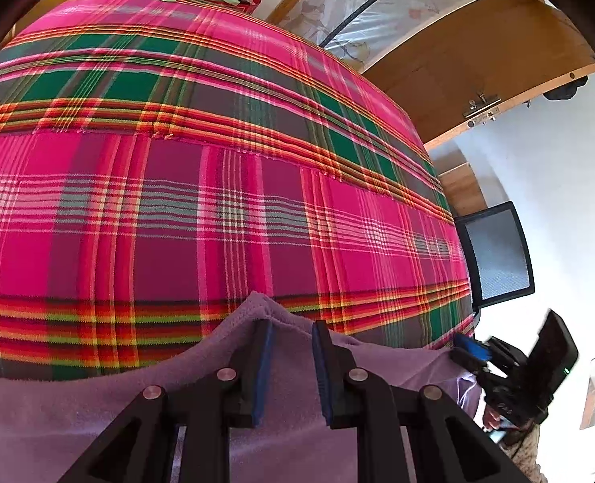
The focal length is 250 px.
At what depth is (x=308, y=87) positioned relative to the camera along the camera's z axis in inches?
9.72

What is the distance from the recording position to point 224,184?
5.57 inches

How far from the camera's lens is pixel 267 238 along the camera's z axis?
0.483 ft

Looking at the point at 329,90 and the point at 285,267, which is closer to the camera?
the point at 285,267

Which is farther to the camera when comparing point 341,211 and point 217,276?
point 341,211

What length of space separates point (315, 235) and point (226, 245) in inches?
2.62

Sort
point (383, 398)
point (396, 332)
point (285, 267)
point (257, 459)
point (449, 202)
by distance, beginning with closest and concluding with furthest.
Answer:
point (383, 398), point (257, 459), point (285, 267), point (396, 332), point (449, 202)

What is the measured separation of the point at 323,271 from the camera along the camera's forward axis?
16.6cm

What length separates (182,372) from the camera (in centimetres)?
8.6

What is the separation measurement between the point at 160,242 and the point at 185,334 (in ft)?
0.15

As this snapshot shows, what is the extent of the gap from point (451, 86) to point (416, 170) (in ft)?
2.71

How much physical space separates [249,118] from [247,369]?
0.17 m

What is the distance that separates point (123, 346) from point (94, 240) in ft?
0.17

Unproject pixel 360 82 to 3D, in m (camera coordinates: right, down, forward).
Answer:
(0.116, -0.296, 0.375)

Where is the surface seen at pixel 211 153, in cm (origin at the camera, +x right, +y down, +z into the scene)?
(-5.4, -5.7, 14.2)

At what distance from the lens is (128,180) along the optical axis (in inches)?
4.15

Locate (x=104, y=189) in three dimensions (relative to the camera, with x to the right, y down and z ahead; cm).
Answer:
(-9.9, -3.0, 9.6)

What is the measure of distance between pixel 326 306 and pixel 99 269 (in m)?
0.14

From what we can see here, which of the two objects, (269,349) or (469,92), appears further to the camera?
(469,92)

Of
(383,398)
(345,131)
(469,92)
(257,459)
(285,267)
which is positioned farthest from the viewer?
(469,92)

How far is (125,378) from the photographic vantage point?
0.07 metres

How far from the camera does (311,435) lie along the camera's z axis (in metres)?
0.11

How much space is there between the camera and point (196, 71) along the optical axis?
0.16 m
